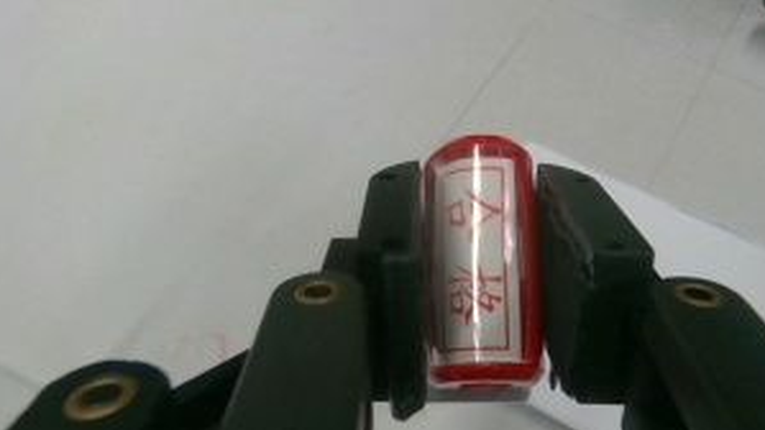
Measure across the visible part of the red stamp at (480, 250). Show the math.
Actual size ≈ 4.8 cm
Edges: (475, 136), (486, 384)
Size in pixels = √((486 - 475)² + (384 - 136)²) = 248 px
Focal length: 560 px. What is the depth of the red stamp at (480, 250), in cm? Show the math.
Depth = focal length · actual size / size in pixels = 560 · 4.8 / 248 = 10.8 cm
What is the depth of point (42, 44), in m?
0.278
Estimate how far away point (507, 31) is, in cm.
28.9
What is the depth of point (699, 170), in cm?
25.4
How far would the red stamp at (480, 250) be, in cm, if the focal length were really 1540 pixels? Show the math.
Depth = focal length · actual size / size in pixels = 1540 · 4.8 / 248 = 29.8 cm
